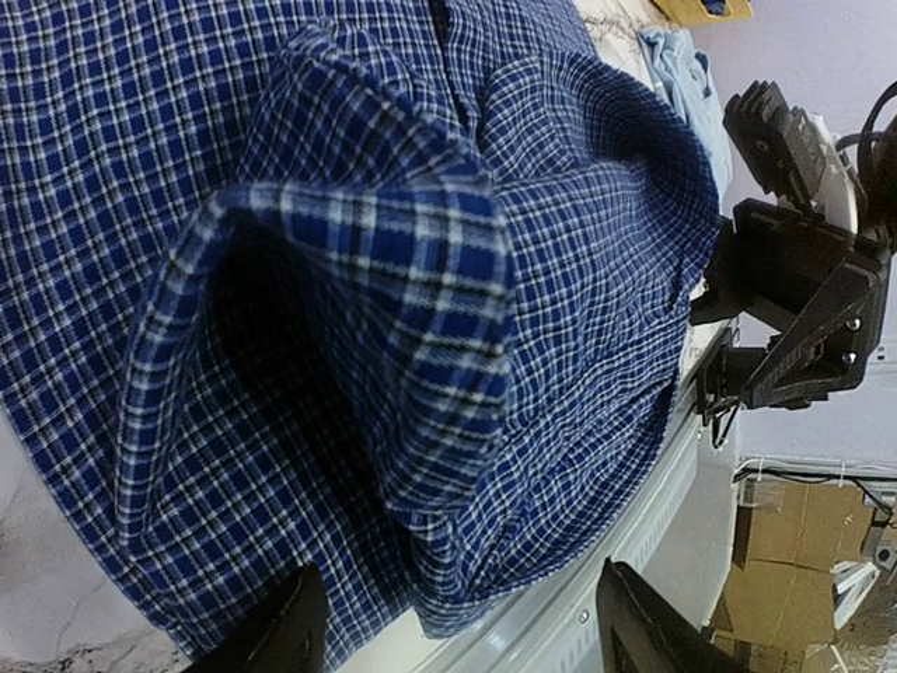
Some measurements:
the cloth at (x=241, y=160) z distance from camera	89 mm
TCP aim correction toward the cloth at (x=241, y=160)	47 mm left, 86 mm up
